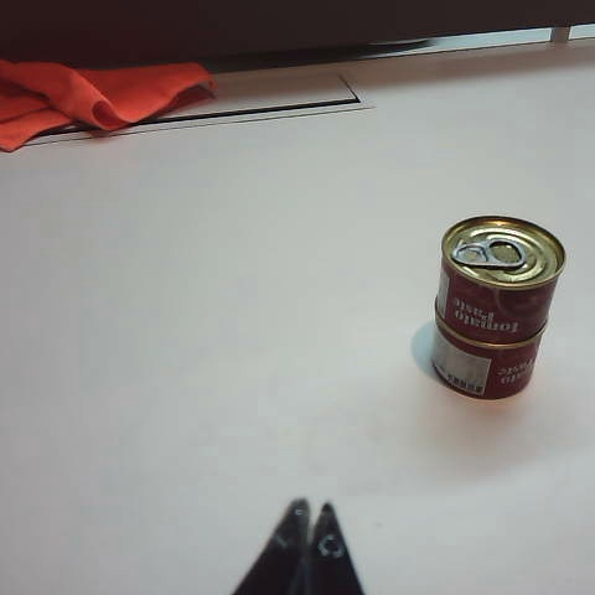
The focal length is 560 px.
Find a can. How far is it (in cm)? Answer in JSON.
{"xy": [501, 267], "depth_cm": 24.5}
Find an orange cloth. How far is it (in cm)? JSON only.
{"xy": [11, 102], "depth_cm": 56.4}
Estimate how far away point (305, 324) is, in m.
0.323
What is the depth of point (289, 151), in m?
0.501
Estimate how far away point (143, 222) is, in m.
0.410
